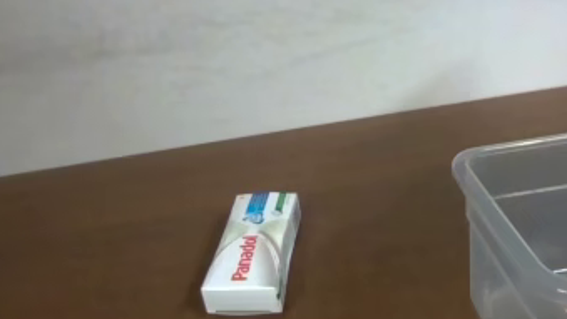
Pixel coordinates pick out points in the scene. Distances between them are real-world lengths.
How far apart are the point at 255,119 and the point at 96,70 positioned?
7.00 inches

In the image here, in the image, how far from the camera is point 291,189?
1.660 ft

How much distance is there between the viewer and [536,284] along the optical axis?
0.215 m

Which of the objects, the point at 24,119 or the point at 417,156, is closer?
the point at 417,156

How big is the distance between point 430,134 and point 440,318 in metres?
0.272

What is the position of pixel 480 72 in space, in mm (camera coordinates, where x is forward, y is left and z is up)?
(617, -222, 98)

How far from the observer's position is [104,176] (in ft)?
1.916

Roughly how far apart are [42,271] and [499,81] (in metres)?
0.513

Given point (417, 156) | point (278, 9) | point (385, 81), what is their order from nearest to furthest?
point (417, 156) → point (278, 9) → point (385, 81)

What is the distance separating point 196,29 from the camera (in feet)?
1.881

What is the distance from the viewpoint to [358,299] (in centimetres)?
35.9

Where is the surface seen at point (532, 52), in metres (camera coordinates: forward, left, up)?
(0.611, -0.278, 0.119)

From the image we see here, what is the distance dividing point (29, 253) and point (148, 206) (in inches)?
4.34

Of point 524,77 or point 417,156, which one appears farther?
point 524,77

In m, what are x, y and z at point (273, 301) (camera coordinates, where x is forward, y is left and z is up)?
(0.348, 0.006, -0.092)

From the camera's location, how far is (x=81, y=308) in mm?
390

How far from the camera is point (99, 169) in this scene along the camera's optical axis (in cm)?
60.4

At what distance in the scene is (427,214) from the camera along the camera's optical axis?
43.8 centimetres

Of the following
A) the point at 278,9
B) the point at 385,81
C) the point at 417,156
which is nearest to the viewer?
the point at 417,156

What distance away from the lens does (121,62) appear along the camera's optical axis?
582mm

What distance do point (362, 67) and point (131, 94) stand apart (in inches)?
10.00

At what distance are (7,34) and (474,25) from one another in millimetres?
490

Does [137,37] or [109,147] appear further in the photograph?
[109,147]
